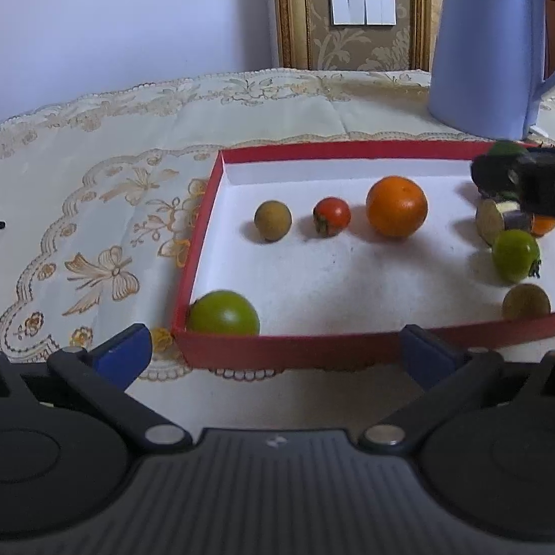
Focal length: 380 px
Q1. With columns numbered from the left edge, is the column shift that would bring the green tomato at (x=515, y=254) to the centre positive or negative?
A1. Negative

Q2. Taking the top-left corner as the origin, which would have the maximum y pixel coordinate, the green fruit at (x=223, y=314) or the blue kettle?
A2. The green fruit

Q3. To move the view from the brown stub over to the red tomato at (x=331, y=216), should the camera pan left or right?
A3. Left

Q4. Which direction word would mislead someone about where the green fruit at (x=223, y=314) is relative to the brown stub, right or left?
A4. Right

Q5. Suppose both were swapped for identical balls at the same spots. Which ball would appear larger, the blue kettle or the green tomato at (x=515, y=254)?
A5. The green tomato

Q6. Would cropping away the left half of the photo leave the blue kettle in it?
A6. Yes

